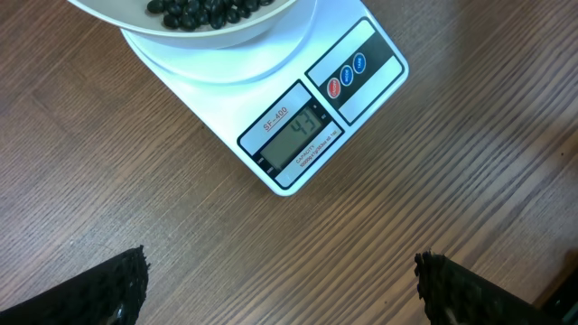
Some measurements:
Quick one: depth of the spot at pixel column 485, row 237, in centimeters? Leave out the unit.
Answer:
27.4
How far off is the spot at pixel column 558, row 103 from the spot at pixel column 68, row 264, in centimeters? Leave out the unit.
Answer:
45.6
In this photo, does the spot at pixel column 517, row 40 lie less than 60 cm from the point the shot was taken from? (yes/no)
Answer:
yes
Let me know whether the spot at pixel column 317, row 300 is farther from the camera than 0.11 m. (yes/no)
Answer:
yes
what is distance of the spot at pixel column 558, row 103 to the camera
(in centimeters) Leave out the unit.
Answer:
27.9
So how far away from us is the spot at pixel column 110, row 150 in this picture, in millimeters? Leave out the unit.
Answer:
227
